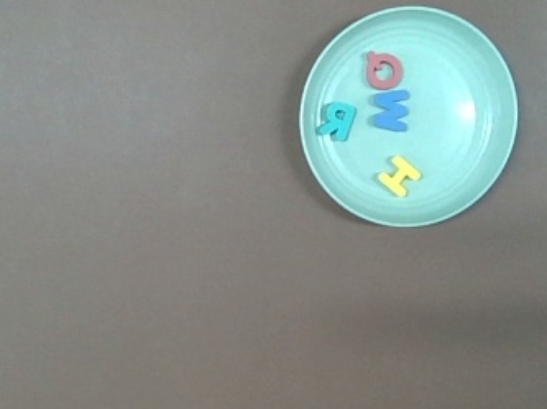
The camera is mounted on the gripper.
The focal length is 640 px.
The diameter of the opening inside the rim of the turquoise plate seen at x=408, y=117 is 18.8 cm.
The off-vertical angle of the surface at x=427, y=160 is 87°.
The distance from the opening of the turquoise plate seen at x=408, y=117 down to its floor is 1.9 cm.
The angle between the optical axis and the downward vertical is 5°.
